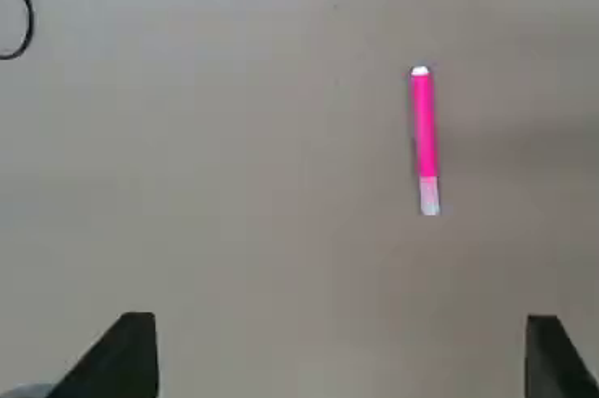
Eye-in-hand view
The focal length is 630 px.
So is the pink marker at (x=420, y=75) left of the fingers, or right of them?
Right

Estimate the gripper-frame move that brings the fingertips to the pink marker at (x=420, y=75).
Right: 3.7 cm / up: 4.0 cm / forward: 39.6 cm

